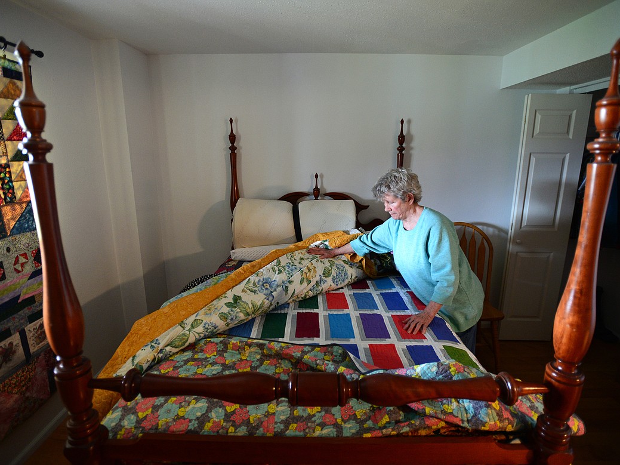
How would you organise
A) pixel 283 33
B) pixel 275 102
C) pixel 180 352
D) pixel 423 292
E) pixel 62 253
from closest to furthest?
pixel 62 253 < pixel 180 352 < pixel 423 292 < pixel 283 33 < pixel 275 102

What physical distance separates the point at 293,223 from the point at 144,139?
4.27ft

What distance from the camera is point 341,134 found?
2.83 metres

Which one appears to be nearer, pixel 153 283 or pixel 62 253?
pixel 62 253

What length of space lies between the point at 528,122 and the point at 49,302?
3016 millimetres

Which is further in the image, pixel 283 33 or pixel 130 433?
pixel 283 33

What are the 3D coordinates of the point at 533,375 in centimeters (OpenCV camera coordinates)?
(158, 101, 241)

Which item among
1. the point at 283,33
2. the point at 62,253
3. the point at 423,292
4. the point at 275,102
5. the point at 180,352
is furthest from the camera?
the point at 275,102

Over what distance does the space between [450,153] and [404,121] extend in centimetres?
47

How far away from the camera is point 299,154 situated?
2.87 metres

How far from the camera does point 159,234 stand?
2.96 m

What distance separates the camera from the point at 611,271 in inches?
114

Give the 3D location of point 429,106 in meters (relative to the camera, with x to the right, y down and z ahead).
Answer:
(0.97, -1.02, 2.78)

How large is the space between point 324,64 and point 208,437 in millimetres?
2636

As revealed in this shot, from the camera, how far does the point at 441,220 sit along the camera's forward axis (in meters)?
1.69

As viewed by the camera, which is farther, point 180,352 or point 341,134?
point 341,134

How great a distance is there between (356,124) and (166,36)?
1.48 m

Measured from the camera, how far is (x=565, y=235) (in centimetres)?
270

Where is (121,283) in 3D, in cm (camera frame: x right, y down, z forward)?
(-142, 39, 264)

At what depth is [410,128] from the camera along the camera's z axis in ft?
9.22

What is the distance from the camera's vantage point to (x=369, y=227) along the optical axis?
2.89 metres

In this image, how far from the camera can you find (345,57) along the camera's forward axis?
2696 mm

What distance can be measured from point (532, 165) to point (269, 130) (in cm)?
208
